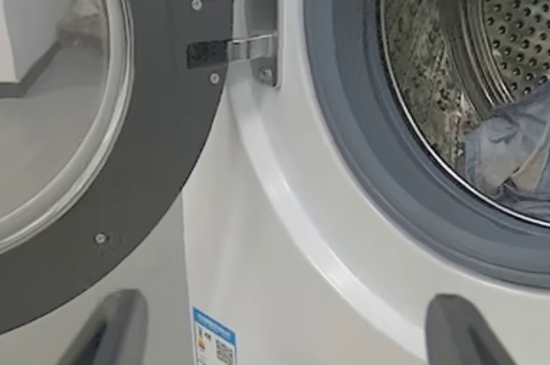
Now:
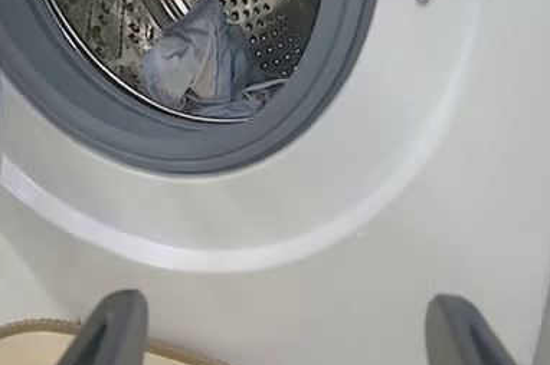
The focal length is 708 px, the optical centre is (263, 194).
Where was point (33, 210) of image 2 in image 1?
[322, 274]
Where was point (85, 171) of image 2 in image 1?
[388, 248]
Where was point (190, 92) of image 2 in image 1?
[510, 182]
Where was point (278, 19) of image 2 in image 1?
out of view
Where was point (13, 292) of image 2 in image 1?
[275, 344]
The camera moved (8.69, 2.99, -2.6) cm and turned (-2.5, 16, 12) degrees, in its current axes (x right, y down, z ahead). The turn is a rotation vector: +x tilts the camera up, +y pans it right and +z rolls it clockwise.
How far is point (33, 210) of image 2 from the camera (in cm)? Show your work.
In image 1: (322, 274)
Lens distortion: small
Without the rotation = (322, 274) rotated by (2.5, -16, -12) degrees = (136, 250)
Parallax in x = 136 - 33 = 103 px
Pixels from centre = 136 - 263 = -127 px
Depth = (focal length * move right - pixels from centre * move ahead) / parallax = (708 * 8.69 - (-127) * (-2.6)) / 103 = (6152.52 - 330.2) / 103 = 5822.32 / 103 = 56.5 cm
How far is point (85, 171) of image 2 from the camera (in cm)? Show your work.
In image 1: (388, 248)
Lens distortion: small
Without the rotation = (388, 248) rotated by (2.5, -16, -12) degrees = (195, 210)
Parallax in x = 195 - 85 = 110 px
Pixels from centre = 195 - 263 = -68 px
Depth = (focal length * move right - pixels from centre * move ahead) / parallax = (708 * 8.69 - (-68) * (-2.6)) / 110 = (6152.52 - 176.8) / 110 = 5975.72 / 110 = 54.3 cm
